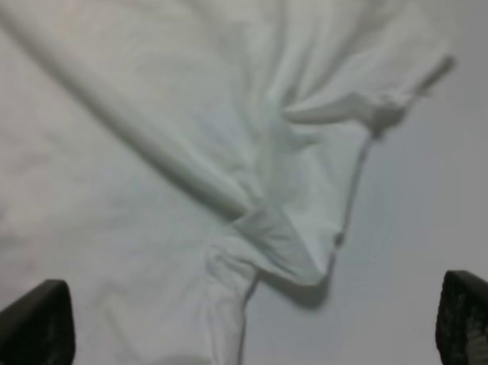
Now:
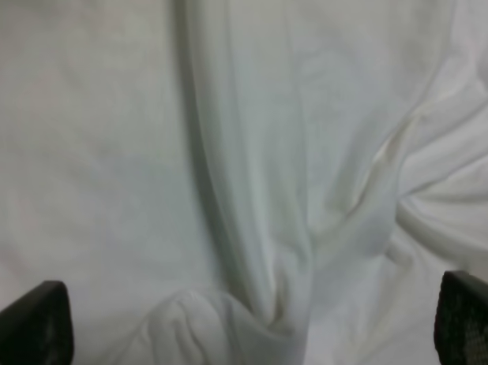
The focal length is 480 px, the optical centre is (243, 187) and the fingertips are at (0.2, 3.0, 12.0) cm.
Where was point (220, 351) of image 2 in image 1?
[256, 254]
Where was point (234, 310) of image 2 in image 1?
[239, 225]
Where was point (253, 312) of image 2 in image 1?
[244, 213]
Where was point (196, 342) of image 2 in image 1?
[241, 261]
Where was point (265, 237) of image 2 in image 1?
[221, 174]
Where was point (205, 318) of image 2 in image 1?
[232, 243]
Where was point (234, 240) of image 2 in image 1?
[210, 190]
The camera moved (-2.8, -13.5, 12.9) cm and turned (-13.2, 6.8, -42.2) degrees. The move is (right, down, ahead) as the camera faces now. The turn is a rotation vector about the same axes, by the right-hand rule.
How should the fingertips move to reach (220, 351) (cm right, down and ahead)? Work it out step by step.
In image 1: (256, 254)
Lens distortion: small
Without the rotation = (256, 254) rotated by (13.2, -6.8, 42.2) degrees = (194, 124)
Disparity in y = 124 - 351 = -227 px
Pixels from centre = 124 - 187 = -63 px
Depth = (focal length * move down - pixels from centre * move ahead) / disparity = (480 * (-13.5) - (-63) * 12.9) / (-227) = (-6480 - (-812.7)) / (-227) = -5667.3 / (-227) = 25.0 cm
Right of the camera = (x - centre x) * depth / focal length = (220 - 243) * 25.0 / 480 = -1.2 cm
Down from the camera = (y - centre y) * depth / focal length = (351 - 187) * 25.0 / 480 = 8.5 cm
From the fingertips = (right, down, depth) - fingertips = (-1.2, 8.5, 25.0) - (0.2, 3.0, 12.0) = (-1.4, 5.5, 13.0) cm
If I closed now, would that point be between the fingertips? no
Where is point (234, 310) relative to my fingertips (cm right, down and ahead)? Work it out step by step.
In image 1: (239, 225)
Lens distortion: small
Without the rotation = (239, 225) rotated by (13.2, -6.8, 42.2) degrees = (201, 90)
Disparity in y = 90 - 310 = -220 px
Pixels from centre = 90 - 187 = -97 px
Depth = (focal length * move down - pixels from centre * move ahead) / disparity = (480 * (-13.5) - (-97) * 12.9) / (-220) = (-6480 - (-1251.3)) / (-220) = -5228.7 / (-220) = 23.8 cm
Right of the camera = (x - centre x) * depth / focal length = (234 - 243) * 23.8 / 480 = -0.4 cm
Down from the camera = (y - centre y) * depth / focal length = (310 - 187) * 23.8 / 480 = 6.1 cm
From the fingertips = (right, down, depth) - fingertips = (-0.4, 6.1, 23.8) - (0.2, 3.0, 12.0) = (-0.6, 3.1, 11.8) cm
If I closed now, would that point be between the fingertips? no
